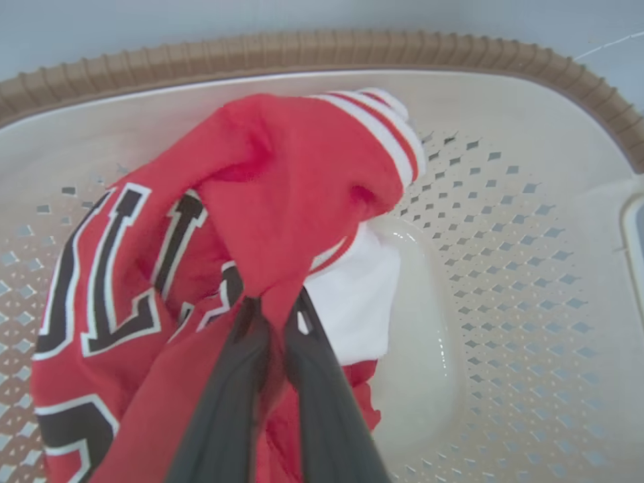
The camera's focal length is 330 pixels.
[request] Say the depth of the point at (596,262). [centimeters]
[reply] 15.4
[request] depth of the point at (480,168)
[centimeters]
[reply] 18.0
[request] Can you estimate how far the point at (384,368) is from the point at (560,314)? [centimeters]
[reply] 10.6
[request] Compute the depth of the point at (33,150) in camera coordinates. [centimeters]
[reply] 10.6
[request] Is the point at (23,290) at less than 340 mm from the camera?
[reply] Yes.
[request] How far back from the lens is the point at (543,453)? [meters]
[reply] 0.180
